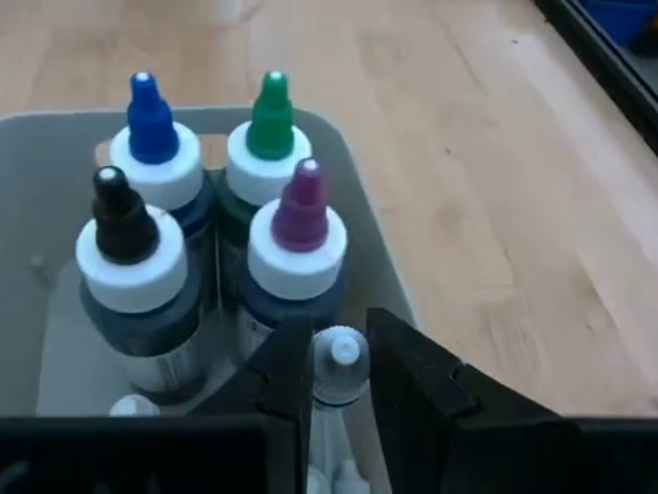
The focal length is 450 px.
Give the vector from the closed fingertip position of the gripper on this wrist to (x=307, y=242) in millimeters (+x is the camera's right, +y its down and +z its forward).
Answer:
(-8, -21, 3)

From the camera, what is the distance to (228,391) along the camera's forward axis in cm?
6.4

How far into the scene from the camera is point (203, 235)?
142 mm

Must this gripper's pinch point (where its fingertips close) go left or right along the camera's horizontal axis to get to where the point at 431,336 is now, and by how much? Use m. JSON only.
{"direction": "right", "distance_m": 0.048}

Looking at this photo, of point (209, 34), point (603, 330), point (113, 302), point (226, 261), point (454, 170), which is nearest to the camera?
point (113, 302)

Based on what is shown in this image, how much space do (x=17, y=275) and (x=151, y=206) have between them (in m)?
0.094

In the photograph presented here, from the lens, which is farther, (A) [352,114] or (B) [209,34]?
(B) [209,34]

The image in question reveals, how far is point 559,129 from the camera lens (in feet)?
1.141

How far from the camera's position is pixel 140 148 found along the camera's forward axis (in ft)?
0.392

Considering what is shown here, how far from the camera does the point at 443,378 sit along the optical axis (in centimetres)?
7.1

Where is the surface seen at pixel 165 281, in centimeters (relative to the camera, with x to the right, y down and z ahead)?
(-4.4, 0.9, 11.4)

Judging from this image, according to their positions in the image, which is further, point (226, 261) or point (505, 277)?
point (505, 277)

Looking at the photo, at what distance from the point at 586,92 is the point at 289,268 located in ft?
1.239

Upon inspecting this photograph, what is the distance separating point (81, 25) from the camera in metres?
0.327

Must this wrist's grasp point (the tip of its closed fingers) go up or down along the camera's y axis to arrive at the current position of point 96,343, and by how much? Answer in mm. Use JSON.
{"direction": "down", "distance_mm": 24}

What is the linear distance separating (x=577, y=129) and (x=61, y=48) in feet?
1.284

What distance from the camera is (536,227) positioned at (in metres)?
0.281

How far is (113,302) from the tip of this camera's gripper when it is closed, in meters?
0.060

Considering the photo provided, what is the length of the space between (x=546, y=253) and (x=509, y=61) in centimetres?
21.0

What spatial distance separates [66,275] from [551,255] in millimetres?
266

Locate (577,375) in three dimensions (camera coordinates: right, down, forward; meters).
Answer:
(0.122, 0.063, 0.226)

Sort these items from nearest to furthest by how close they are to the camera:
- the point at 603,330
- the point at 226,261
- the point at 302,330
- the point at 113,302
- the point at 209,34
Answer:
1. the point at 302,330
2. the point at 113,302
3. the point at 226,261
4. the point at 603,330
5. the point at 209,34

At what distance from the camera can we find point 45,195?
18.0 centimetres

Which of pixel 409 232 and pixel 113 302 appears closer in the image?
pixel 113 302

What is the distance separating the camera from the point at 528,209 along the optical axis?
0.290 meters

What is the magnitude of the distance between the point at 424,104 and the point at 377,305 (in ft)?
0.760

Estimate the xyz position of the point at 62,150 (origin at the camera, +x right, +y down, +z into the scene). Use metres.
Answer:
(-0.111, -0.040, 0.175)
